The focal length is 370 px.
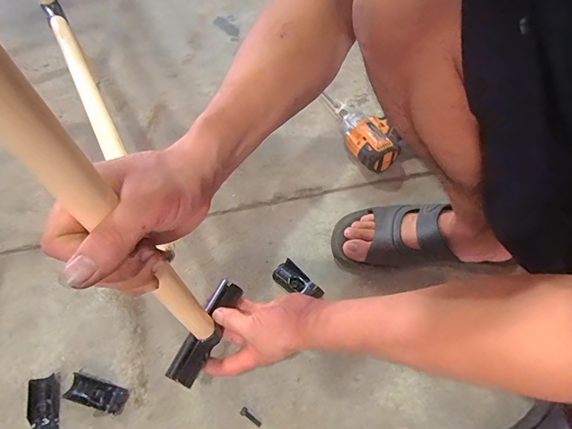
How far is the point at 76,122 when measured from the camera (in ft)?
2.517

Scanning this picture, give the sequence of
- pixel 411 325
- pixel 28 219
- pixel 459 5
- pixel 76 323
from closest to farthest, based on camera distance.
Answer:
pixel 459 5 < pixel 411 325 < pixel 76 323 < pixel 28 219

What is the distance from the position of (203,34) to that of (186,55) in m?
0.103

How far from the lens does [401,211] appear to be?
583mm

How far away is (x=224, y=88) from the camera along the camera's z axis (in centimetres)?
31.7

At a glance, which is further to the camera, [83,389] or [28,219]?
[28,219]

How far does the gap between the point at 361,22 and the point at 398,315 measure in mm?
255

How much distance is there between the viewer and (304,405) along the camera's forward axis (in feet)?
1.586

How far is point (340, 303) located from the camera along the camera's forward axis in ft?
1.323

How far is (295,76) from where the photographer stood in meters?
0.341

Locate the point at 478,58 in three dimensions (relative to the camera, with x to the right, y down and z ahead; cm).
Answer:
(14.1, -11.4, 27.2)

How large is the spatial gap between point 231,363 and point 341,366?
0.516ft

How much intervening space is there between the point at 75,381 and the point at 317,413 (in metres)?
0.331

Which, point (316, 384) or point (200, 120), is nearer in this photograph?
point (200, 120)

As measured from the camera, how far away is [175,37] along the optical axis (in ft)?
3.099

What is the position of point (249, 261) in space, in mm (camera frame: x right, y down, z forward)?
(-58, 76, 594)

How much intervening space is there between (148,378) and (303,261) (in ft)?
0.903

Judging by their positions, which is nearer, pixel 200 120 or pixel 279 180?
pixel 200 120

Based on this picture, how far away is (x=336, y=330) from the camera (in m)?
0.374

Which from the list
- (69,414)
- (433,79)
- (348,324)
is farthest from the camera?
(69,414)

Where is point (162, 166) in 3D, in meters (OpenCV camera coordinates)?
(-0.084, -0.033, 0.251)

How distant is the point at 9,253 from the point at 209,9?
0.778 m

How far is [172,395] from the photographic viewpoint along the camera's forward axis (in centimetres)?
49.7
